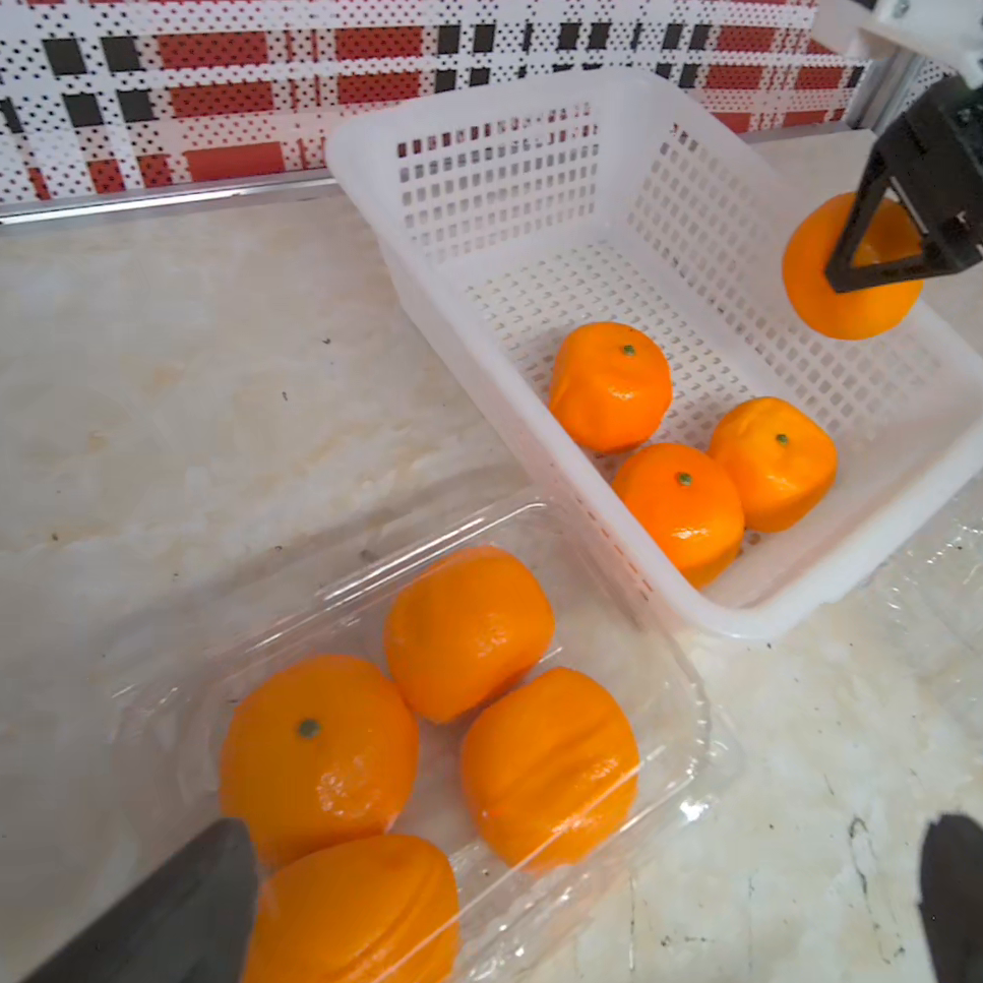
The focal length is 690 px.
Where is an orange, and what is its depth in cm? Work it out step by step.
Pixel: (551, 757)
Opposite edges: (475, 817), (630, 726)
Span in pixels = √((630 - 475)² + (817 - 726)²) = 180 px
Actual span ≈ 7.0 cm
Distance = focal length × actual span / span in pixels = 690 × 7.0 / 180 = 26.8 cm
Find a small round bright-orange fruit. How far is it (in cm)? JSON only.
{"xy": [321, 744], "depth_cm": 25.4}
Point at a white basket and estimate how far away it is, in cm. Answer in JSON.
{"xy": [565, 202], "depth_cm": 49.4}
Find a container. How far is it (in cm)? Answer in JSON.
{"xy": [314, 609], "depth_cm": 33.8}
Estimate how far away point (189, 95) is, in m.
0.472
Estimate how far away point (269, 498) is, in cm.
36.5
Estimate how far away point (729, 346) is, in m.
0.509
